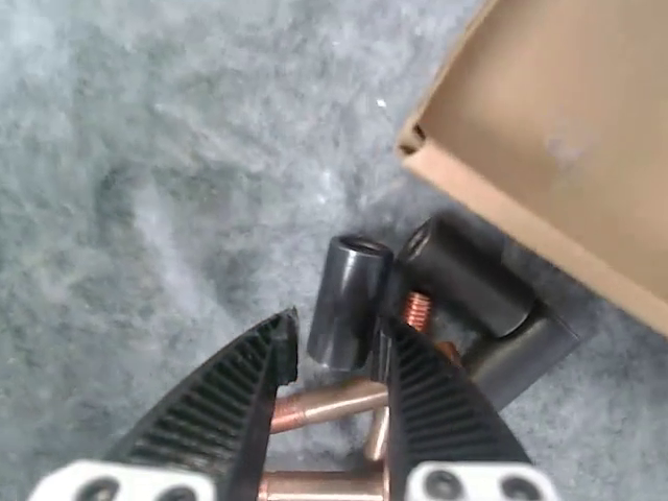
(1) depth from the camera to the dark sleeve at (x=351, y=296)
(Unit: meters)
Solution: 0.124 m from the camera.
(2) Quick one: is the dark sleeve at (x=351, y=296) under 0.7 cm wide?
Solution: no
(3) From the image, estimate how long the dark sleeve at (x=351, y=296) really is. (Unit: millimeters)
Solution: I'd put the dark sleeve at (x=351, y=296) at 37 mm.
